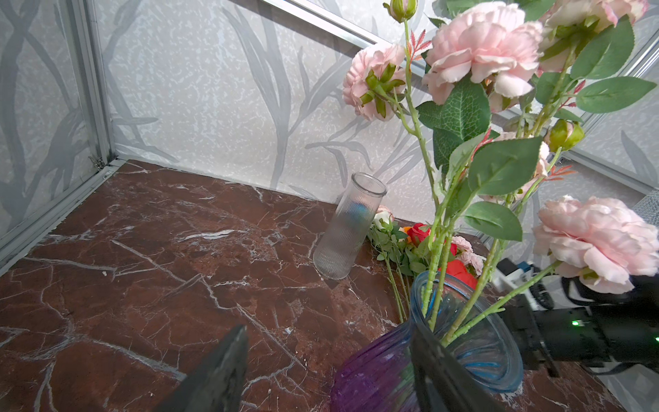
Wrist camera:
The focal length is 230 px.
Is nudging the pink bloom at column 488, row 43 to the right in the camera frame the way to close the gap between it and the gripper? No.
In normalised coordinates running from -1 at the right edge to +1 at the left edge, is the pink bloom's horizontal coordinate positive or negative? Negative.
